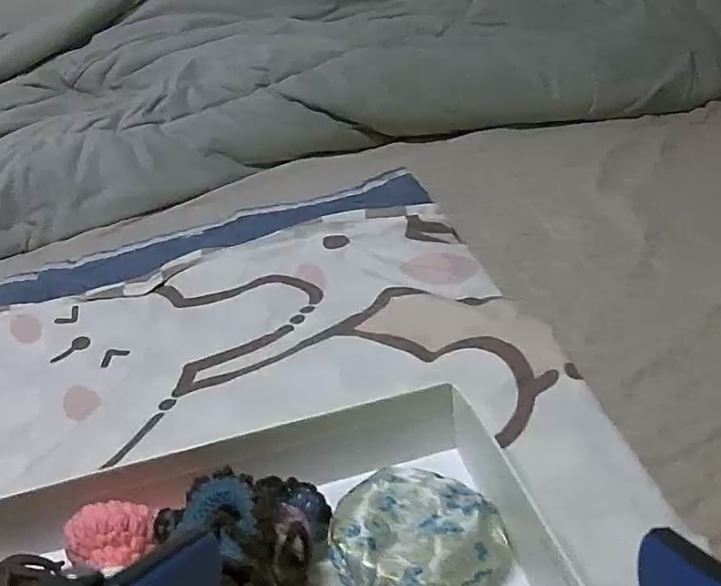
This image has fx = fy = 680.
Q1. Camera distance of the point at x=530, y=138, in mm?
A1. Close to 834 millimetres.

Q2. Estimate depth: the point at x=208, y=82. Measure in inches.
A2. About 31.9 inches.

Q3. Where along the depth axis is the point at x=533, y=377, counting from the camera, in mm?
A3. It's 412 millimetres away.

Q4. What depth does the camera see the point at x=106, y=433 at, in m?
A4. It's about 0.456 metres away.

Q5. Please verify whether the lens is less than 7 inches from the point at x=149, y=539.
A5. no

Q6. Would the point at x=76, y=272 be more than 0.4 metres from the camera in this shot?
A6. yes

